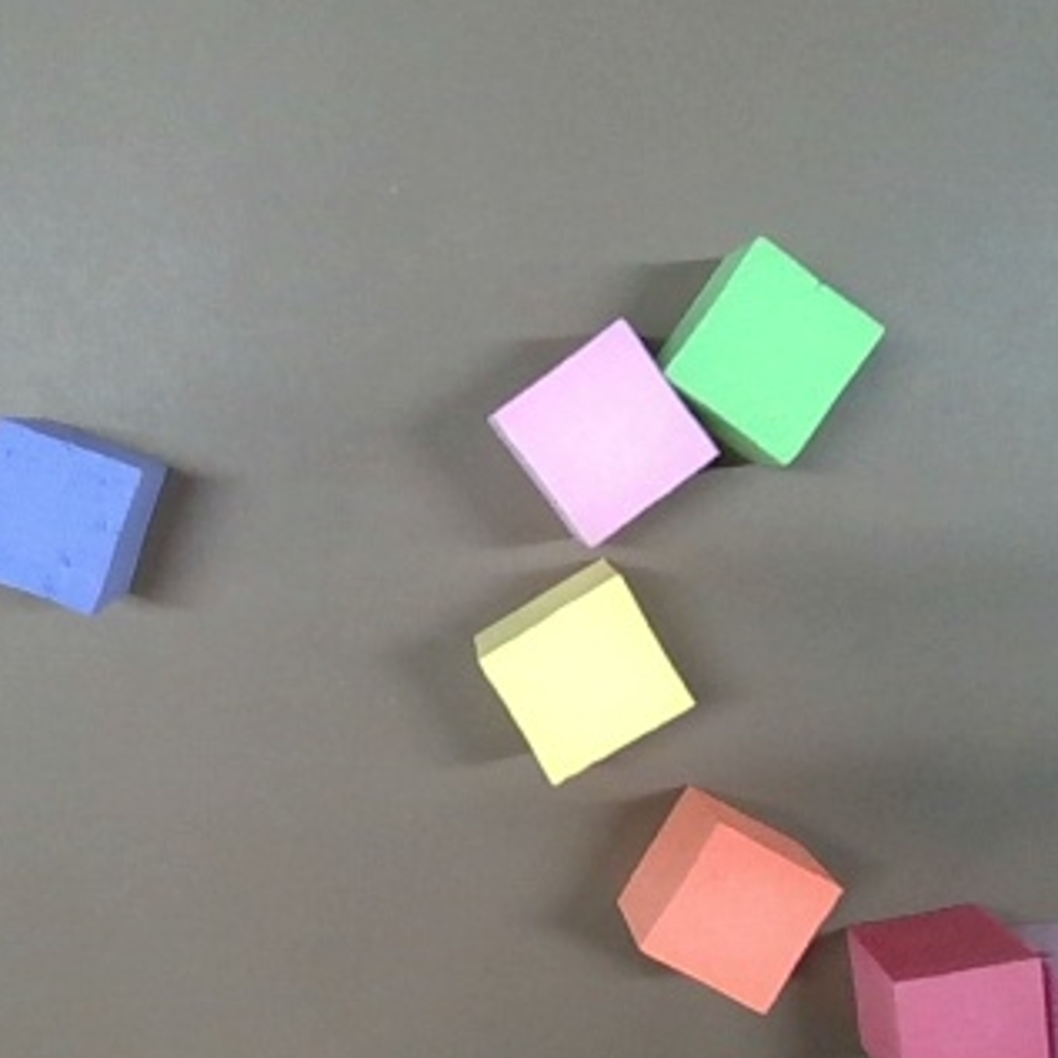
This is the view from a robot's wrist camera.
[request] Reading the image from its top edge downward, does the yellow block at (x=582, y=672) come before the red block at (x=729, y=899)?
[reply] yes
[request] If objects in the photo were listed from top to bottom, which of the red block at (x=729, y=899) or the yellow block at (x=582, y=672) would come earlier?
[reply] the yellow block
